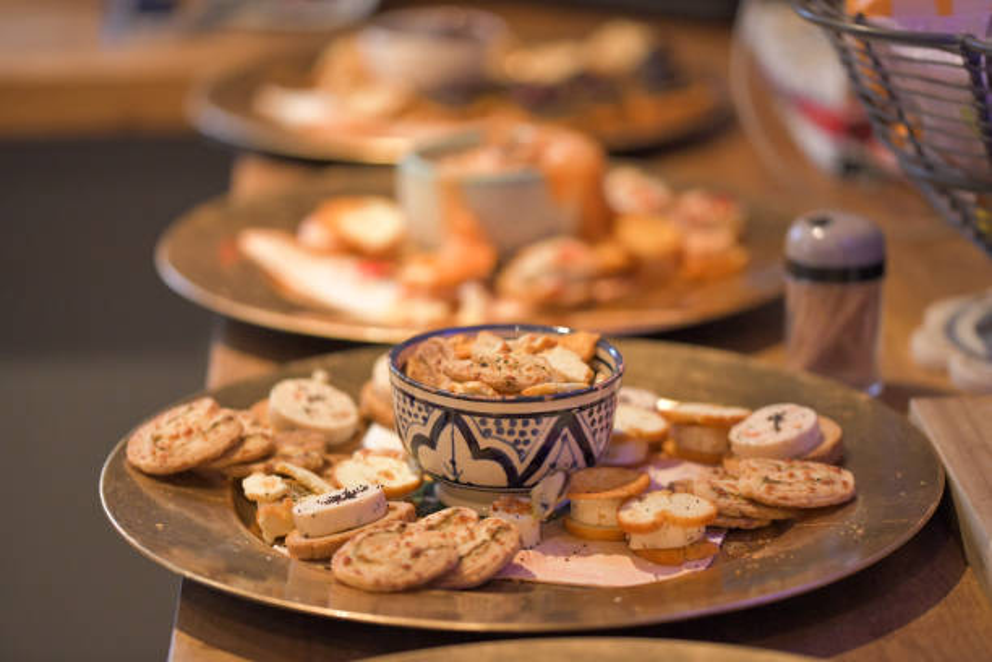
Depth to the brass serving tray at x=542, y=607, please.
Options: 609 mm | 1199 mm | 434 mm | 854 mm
854 mm

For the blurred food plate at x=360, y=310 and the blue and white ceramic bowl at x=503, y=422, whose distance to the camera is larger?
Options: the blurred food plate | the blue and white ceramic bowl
the blurred food plate

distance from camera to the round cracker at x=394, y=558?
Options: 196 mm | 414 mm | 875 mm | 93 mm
875 mm

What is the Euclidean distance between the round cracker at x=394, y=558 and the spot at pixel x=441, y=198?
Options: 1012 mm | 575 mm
575 mm

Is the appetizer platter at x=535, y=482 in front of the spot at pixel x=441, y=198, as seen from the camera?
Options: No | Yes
Yes

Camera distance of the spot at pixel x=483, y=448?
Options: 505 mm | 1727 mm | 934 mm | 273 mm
934 mm

